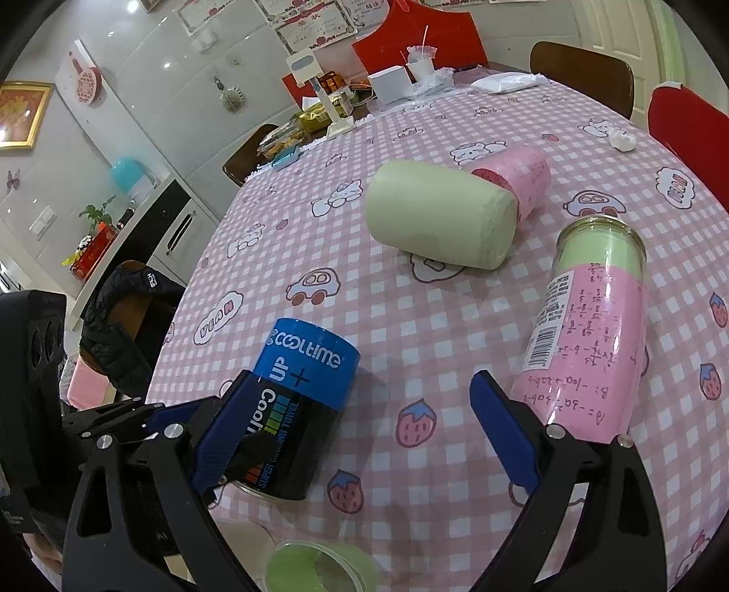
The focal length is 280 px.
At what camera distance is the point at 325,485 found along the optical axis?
0.526 ft

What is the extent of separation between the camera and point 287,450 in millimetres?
135

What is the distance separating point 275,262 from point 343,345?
21.3 centimetres

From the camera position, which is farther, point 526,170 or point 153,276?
point 153,276

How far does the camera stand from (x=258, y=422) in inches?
5.41

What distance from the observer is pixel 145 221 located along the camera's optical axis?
96.0 cm

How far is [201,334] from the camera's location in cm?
33.2

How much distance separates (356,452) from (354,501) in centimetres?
3.5

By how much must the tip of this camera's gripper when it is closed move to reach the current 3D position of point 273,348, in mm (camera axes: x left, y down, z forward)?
(56, -5, 34)

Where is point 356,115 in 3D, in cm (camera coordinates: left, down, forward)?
(1.6, -46.9, 62.1)

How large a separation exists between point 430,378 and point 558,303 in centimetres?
9.8

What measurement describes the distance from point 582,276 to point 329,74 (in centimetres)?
105.7

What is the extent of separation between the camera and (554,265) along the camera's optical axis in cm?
14.0

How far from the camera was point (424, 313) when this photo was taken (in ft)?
0.689

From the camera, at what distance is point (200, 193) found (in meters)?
1.256

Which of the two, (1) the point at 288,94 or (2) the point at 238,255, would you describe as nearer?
(2) the point at 238,255

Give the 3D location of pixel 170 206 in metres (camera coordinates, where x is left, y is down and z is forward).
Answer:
(0.958, -0.453, 1.105)

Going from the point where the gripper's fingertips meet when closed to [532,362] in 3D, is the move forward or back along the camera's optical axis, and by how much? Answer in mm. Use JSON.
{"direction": "back", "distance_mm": 22}

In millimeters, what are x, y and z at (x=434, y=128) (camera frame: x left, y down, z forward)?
(-120, -282, 400)

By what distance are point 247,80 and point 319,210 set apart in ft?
3.236

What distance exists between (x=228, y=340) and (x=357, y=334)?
165 millimetres

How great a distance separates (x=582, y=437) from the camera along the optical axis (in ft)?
0.226

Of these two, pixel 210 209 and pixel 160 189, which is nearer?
pixel 160 189

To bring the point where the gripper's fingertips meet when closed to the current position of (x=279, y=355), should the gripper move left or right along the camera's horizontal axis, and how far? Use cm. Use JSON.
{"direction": "left", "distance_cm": 5.1}

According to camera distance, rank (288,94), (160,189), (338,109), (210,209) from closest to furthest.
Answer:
(338,109) < (288,94) < (160,189) < (210,209)

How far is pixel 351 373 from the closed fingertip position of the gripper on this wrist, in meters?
0.050

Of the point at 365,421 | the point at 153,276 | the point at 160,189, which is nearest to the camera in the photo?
the point at 365,421
